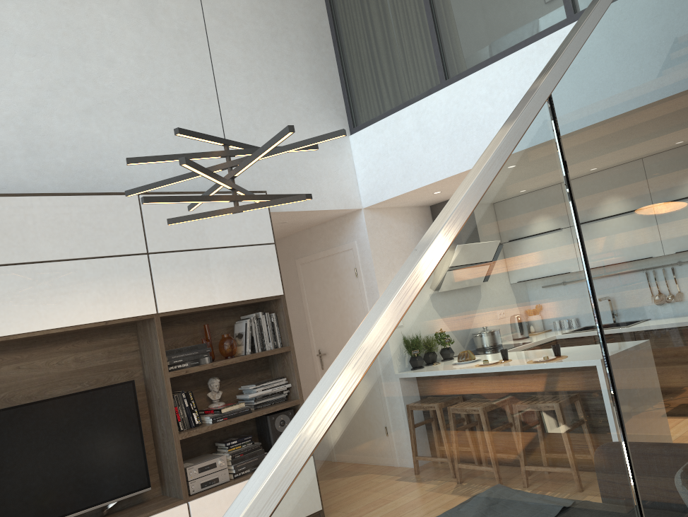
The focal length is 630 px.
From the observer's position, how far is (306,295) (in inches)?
259

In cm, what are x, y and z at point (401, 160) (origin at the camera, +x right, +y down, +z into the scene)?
(50, -85, 544)

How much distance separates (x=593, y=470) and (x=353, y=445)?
44 centimetres

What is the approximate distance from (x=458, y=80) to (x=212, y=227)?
2.25m

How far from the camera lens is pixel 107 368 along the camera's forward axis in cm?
406

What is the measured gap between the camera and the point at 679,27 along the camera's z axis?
4.74ft

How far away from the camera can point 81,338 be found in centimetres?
398

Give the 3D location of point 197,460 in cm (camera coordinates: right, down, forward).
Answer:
(-97, 134, 417)

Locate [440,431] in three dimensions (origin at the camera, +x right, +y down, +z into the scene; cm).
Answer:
(10, 19, 68)

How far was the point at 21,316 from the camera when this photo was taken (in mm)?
3480

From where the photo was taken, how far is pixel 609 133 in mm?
1095

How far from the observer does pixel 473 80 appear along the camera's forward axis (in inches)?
190

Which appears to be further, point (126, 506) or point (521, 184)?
point (126, 506)

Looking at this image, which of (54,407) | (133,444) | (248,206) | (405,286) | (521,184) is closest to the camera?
(405,286)

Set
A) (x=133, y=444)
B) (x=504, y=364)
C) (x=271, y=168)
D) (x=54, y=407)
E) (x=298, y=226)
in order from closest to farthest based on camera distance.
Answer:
(x=504, y=364) < (x=54, y=407) < (x=133, y=444) < (x=271, y=168) < (x=298, y=226)

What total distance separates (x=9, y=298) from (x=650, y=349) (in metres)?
3.37

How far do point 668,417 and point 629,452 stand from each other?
15 cm

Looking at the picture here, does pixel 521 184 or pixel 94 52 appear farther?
pixel 94 52

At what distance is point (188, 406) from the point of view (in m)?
4.13

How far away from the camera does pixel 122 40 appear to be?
15.0 ft

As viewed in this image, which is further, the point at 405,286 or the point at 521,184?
the point at 521,184

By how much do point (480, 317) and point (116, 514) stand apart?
3.76 m

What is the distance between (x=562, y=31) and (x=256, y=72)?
2.48 m
